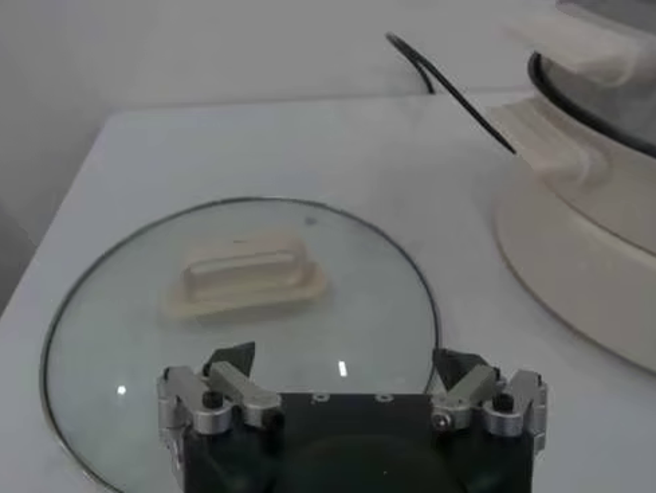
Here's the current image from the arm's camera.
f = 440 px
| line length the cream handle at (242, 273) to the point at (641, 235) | 243mm. |
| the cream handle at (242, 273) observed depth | 292mm. |
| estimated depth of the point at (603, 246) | 279mm. |
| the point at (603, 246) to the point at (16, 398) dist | 389mm. |
